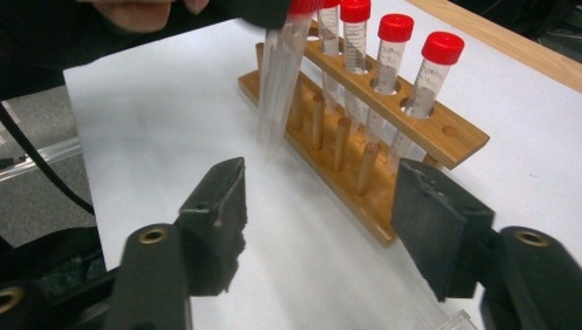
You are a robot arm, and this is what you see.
The spot at pixel [527, 217] appears at a camera distance of 24 cm.
The spot at pixel [202, 117] appears at a camera distance of 33 cm.
The spot at pixel [224, 195] appears at a camera distance of 8 cm.
The spot at pixel [147, 168] appears at a camera distance of 28 cm.
The spot at pixel [76, 180] appears at a camera distance of 108 cm.
